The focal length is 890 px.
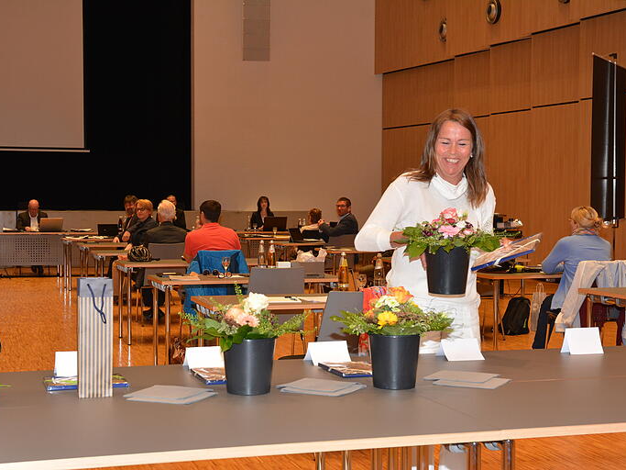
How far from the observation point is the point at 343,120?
18432 millimetres

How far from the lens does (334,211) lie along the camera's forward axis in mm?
18273

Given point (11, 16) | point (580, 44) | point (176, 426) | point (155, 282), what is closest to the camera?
point (176, 426)

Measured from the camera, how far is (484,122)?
49.4 feet

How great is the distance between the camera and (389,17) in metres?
17.8

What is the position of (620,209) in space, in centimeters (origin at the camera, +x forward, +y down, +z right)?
(1110, -31, 380)

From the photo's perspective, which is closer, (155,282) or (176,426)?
(176,426)

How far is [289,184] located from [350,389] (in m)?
15.6

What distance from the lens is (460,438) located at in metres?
2.07

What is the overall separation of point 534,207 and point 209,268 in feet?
25.5

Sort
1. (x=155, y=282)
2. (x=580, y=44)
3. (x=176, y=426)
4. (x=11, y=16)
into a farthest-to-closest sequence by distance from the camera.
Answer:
(x=11, y=16) → (x=580, y=44) → (x=155, y=282) → (x=176, y=426)

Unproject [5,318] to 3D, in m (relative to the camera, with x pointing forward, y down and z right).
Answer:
(9.57, 0.90, -3.30)

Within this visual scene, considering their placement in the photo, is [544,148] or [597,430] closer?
[597,430]

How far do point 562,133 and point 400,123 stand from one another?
17.7ft

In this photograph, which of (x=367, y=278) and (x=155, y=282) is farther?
(x=367, y=278)

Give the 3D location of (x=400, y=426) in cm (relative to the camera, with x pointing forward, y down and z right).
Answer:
(212, 45, 21)

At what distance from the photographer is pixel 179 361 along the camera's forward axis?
5.13 m

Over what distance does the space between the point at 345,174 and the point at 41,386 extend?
16.1 metres

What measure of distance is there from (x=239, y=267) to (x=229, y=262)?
8.9 inches

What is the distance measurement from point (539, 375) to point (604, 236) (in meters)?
9.88

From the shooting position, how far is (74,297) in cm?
1186

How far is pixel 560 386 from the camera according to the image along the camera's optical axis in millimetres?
2641

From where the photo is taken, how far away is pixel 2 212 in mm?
15847
